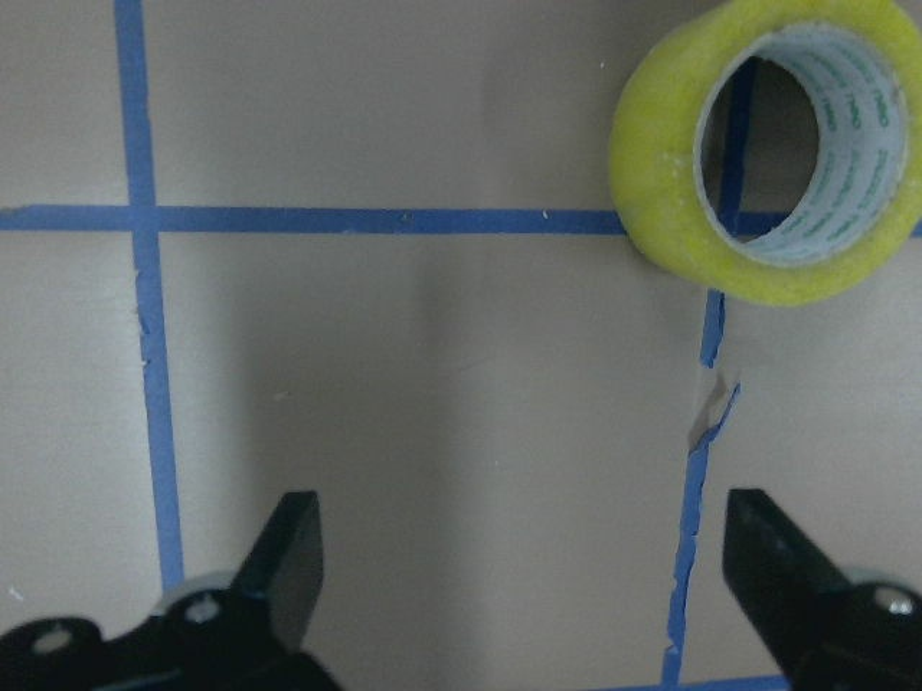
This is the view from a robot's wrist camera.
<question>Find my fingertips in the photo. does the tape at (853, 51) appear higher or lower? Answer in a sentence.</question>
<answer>In the photo, the tape at (853, 51) appears higher than the fingertips.</answer>
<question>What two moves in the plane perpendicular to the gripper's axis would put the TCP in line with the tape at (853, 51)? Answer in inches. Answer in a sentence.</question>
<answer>The alignment correction needed for the tape at (853, 51) in the gripper's frame is 4.7 inches to the right and 4.8 inches up.</answer>
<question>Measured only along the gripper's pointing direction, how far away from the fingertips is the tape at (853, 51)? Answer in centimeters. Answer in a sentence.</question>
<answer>Only counting the approach direction, the tape at (853, 51) is forward of the fingertip plane by 10.5 centimeters.</answer>
